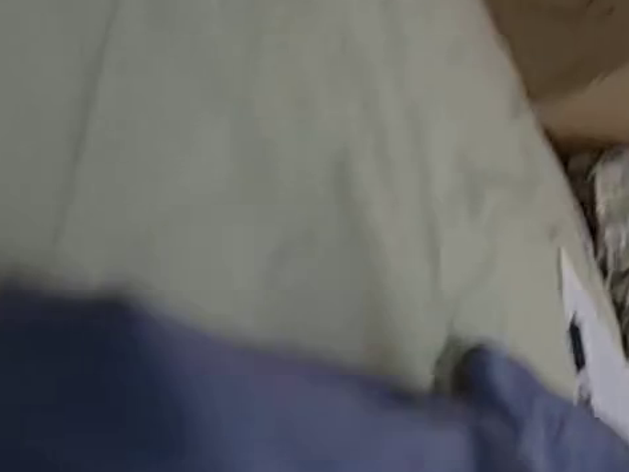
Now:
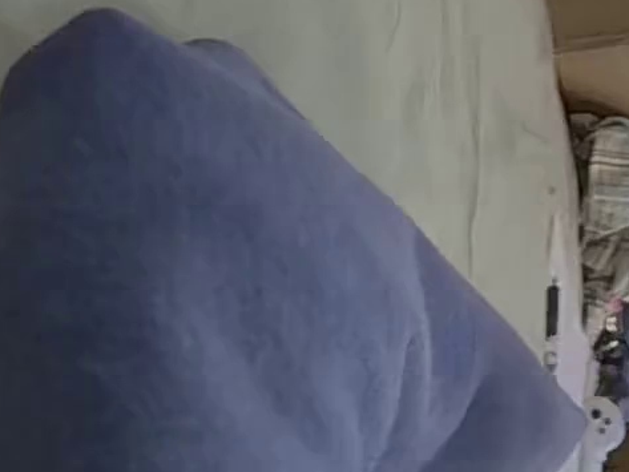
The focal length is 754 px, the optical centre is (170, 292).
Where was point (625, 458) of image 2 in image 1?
out of view
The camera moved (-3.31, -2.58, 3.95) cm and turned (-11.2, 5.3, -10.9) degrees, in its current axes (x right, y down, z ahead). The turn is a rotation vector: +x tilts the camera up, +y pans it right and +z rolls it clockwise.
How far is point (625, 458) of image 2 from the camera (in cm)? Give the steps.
Same point in image 1: out of view, so can't triangulate
Estimated depth ≈ 111.7 cm
